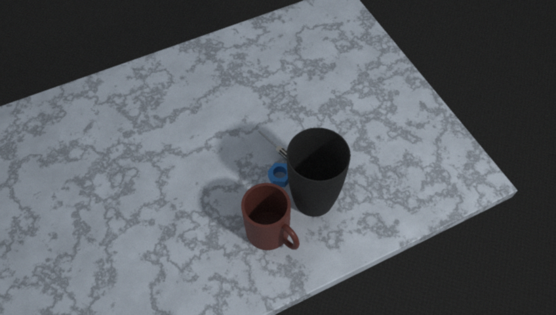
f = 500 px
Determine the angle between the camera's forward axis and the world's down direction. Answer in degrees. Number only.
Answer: 31
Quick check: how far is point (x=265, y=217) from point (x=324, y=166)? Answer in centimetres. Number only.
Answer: 14
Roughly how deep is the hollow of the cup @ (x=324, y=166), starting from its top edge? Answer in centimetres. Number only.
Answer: 15
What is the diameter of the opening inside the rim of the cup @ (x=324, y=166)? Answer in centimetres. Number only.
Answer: 9
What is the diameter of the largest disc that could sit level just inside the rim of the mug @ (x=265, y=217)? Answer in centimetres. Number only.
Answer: 7
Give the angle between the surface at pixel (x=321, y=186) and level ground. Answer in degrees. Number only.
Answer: 89
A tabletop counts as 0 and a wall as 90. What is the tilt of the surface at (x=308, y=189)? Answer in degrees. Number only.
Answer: 89
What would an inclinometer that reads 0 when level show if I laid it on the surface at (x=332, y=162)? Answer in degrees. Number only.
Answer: 85
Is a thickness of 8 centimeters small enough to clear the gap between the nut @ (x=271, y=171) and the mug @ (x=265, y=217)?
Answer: No.
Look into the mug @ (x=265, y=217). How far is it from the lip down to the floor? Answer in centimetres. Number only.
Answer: 9
